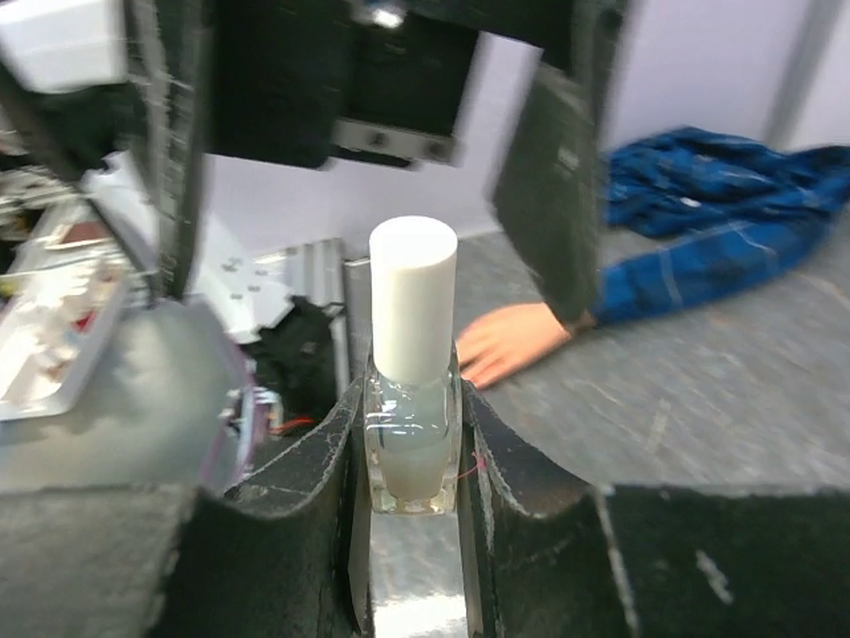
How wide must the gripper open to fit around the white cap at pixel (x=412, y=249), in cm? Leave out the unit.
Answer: 1.5
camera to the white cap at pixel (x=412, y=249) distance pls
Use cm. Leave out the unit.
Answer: 8.8
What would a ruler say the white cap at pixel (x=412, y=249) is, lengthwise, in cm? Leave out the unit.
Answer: 3.3
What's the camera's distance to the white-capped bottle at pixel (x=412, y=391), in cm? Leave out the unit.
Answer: 10.7
